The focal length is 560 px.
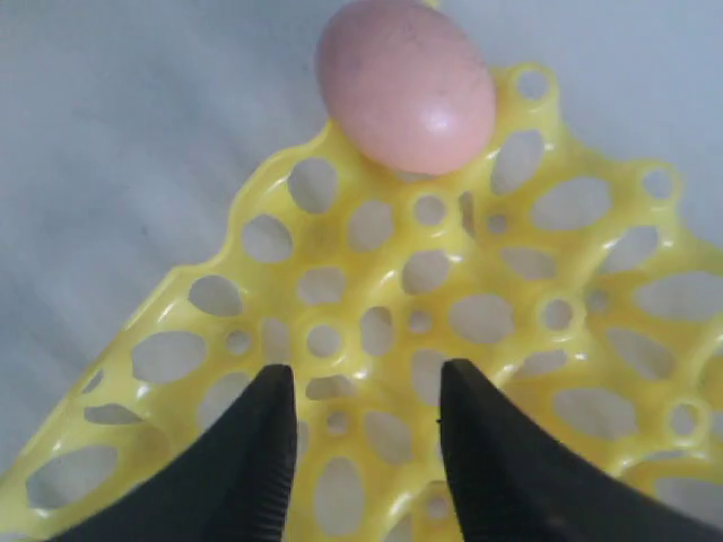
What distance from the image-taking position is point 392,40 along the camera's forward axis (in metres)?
0.150

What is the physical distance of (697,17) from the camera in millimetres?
223

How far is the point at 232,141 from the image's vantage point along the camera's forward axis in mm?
216

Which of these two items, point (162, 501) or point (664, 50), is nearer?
point (162, 501)

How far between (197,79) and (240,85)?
1.7 centimetres

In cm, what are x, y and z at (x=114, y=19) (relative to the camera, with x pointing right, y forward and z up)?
(-9.6, 21.9, 9.0)

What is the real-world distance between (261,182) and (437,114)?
6.5cm

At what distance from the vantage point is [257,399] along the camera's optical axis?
0.326ft

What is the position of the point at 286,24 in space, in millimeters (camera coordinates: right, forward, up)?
(-29, 220, 88)

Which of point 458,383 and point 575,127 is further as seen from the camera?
point 575,127

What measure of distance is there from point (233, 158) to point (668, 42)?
0.177 meters

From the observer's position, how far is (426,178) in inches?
6.84

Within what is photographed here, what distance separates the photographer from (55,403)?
0.682 feet

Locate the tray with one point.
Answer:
[373, 282]

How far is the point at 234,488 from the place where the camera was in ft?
0.240

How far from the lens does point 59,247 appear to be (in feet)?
0.696

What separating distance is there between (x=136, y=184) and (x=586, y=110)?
178 mm

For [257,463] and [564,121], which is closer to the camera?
[257,463]
